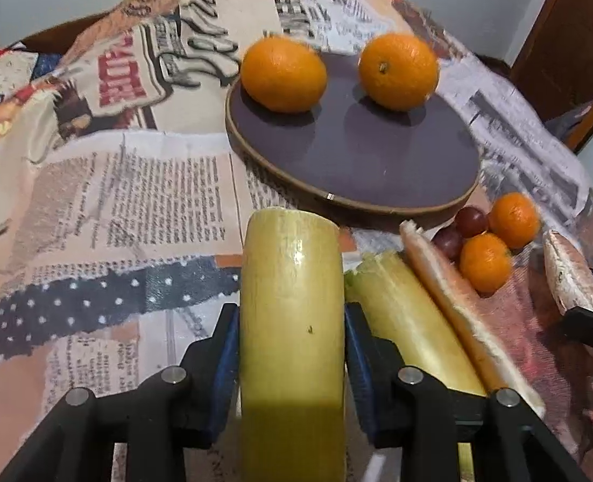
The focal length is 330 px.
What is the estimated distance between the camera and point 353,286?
142 millimetres

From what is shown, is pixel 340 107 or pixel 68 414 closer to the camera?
pixel 68 414

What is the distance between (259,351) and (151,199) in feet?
0.371

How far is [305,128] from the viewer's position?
22.7cm

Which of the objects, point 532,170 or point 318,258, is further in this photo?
point 532,170

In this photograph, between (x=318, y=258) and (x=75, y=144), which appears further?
(x=75, y=144)

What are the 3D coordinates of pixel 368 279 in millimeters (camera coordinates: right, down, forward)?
(31, 17, 139)

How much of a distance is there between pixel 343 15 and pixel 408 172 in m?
0.351

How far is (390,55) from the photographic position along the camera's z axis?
216 mm

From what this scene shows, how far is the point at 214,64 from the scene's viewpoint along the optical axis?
0.271 meters

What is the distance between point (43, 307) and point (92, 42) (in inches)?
18.29

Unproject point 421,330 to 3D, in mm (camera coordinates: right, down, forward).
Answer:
(50, 36, 123)

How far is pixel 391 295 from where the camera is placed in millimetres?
133

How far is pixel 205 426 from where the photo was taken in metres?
0.066

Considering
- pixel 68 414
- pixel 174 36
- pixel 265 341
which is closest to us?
pixel 68 414

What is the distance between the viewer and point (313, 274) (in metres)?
0.108

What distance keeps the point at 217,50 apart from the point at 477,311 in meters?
0.332

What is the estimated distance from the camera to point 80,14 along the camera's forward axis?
92.5cm

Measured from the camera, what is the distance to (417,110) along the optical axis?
259 millimetres

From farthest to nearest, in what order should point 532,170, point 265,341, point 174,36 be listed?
point 174,36 → point 532,170 → point 265,341

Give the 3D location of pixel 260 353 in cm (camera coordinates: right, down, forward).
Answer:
(-1.1, 3.5, 10.0)

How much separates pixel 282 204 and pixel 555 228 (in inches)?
8.65

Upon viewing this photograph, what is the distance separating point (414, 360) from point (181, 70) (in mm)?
292
